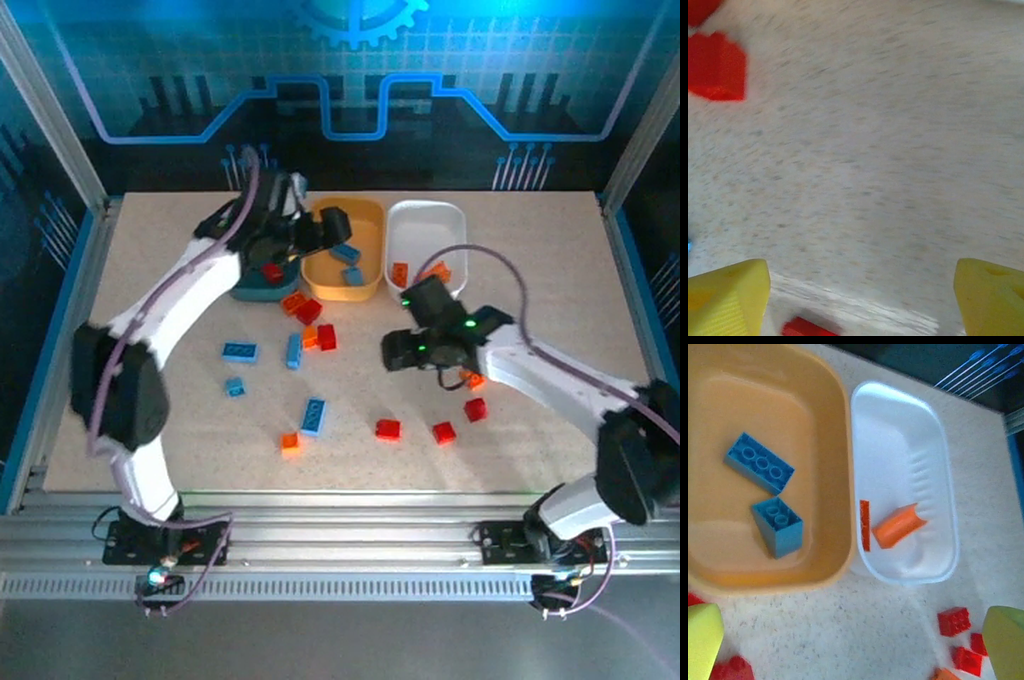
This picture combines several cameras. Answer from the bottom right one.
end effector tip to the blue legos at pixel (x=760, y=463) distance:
9.1 inches.
